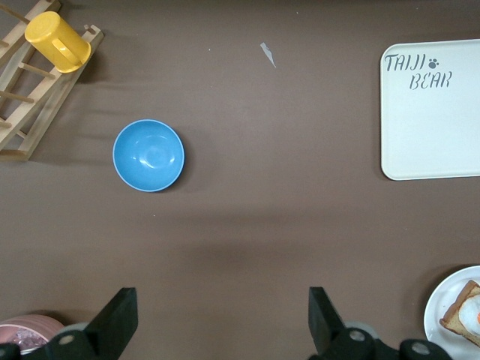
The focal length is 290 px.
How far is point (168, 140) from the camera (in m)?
0.57
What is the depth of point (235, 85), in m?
0.58
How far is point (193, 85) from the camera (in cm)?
57.9
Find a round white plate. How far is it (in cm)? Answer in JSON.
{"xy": [459, 348], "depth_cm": 60.9}
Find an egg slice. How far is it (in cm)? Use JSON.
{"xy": [466, 316], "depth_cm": 58.5}
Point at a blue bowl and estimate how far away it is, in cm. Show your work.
Position in the image: (148, 154)
Edge pixels: (122, 129), (174, 181)
Apparent span = √((174 - 122)² + (181 - 129)²) = 74 px
Physical span ≈ 13.5 cm
Depth = focal length × physical span / apparent span = 290 × 13.5 / 74 = 52.9 cm
